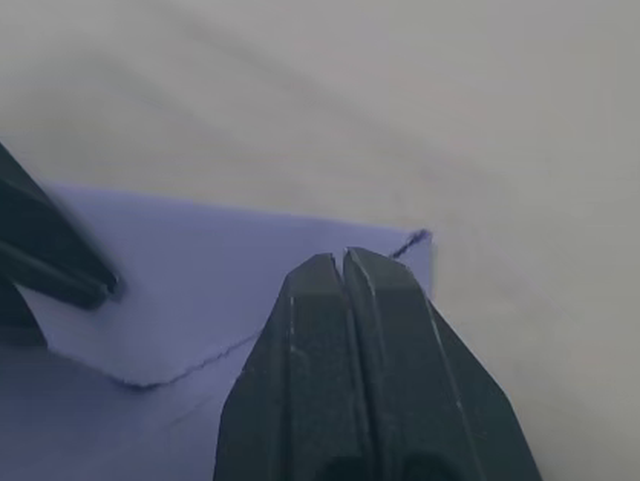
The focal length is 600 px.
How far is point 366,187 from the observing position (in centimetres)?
11.9

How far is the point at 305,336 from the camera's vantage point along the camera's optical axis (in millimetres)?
70

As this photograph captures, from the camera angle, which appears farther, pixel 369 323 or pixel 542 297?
pixel 542 297

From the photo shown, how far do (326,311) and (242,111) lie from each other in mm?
73

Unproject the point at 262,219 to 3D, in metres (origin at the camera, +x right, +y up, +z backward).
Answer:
(-0.011, 0.004, -0.113)

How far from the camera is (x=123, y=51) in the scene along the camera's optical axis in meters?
0.15

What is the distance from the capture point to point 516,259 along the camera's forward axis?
109 mm

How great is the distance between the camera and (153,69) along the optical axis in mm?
143

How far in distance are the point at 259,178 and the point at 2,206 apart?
50mm

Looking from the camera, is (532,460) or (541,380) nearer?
(532,460)

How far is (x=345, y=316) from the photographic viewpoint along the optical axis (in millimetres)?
73

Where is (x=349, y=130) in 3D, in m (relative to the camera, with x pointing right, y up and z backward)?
(0.006, 0.024, -0.129)

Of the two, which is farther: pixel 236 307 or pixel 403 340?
pixel 236 307

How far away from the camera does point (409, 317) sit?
72 mm

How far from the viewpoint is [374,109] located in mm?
133

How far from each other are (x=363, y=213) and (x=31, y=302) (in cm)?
5.9

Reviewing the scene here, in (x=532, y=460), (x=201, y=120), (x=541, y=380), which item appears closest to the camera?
(x=532, y=460)

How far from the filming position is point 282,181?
0.396 feet

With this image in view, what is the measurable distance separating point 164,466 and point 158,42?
0.351ft

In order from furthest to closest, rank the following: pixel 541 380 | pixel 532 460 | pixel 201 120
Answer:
pixel 201 120 → pixel 541 380 → pixel 532 460

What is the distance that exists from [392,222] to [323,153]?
0.94 inches

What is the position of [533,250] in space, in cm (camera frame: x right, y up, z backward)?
(3.9, -0.2, -11.1)
